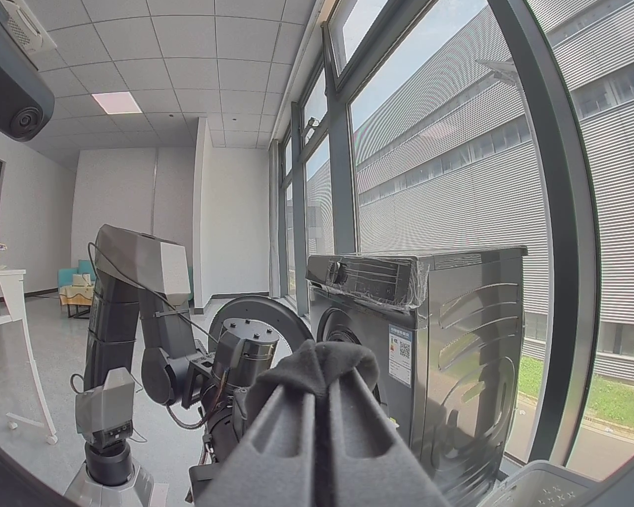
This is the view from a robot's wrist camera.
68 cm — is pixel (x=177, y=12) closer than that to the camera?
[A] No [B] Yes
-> [A]
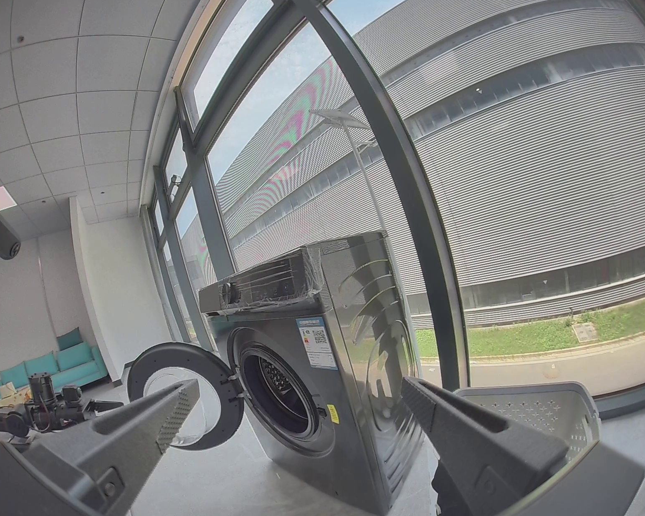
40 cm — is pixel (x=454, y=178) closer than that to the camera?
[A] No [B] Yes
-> [A]
